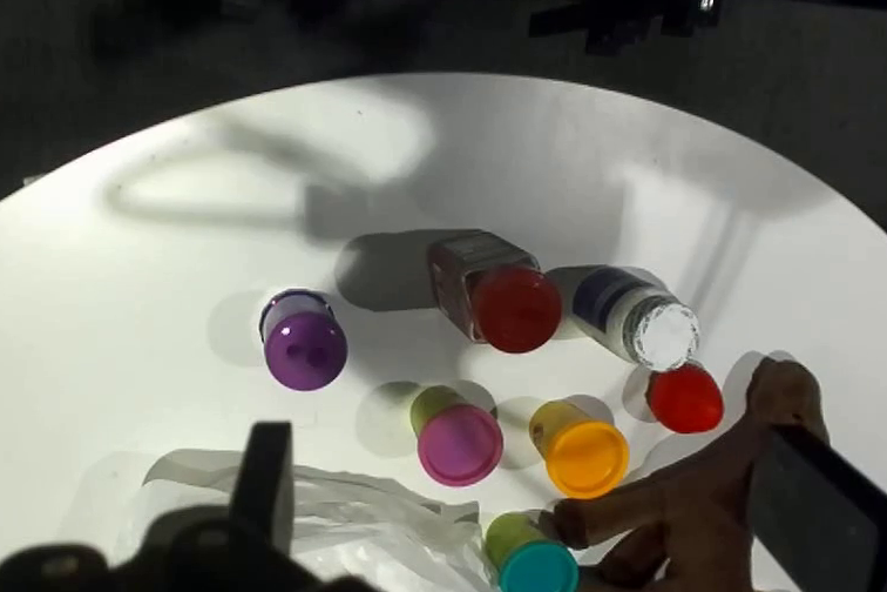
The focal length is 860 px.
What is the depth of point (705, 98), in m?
1.328
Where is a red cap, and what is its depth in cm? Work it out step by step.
Location: (514, 297)
Edges: (474, 317), (560, 300)
Span in pixels = √((560 - 474)² + (317 - 300)²) = 88 px
Real span ≈ 4.3 cm
Distance from the camera = focal length × real span / span in pixels = 860 × 4.3 / 88 = 42.0 cm
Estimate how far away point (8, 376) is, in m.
0.505
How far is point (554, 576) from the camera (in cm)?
55.5
